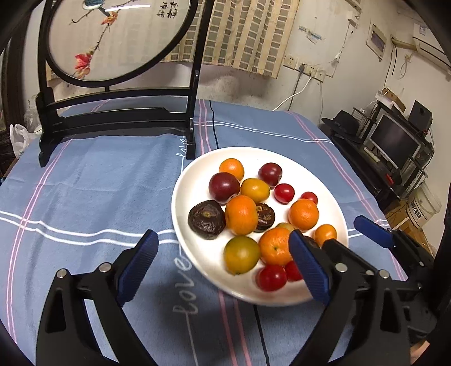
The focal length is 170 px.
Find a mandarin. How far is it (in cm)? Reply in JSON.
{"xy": [241, 215], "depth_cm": 17.1}
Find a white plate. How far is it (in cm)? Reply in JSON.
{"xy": [280, 158], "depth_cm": 30.2}
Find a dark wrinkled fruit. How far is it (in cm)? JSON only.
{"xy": [206, 216], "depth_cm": 18.9}
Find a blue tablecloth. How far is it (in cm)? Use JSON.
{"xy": [98, 183], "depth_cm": 22.0}
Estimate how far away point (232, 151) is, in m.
0.288
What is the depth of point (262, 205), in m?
0.220
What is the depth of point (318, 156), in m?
0.405
